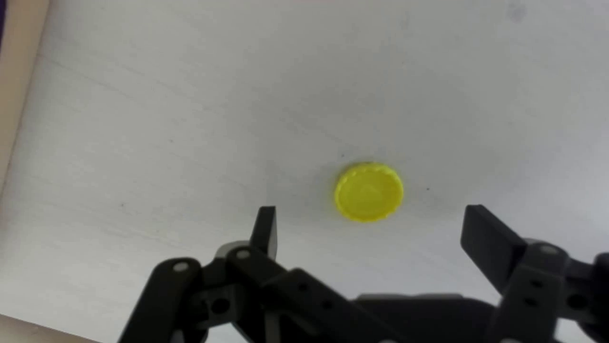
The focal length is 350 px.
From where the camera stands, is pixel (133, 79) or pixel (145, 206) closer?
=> Pixel (133, 79)
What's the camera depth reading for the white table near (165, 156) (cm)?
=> 15.2 centimetres
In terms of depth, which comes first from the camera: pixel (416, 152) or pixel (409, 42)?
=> Pixel (409, 42)
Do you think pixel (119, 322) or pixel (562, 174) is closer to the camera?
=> Pixel (562, 174)
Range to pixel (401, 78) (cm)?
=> 13.5 centimetres
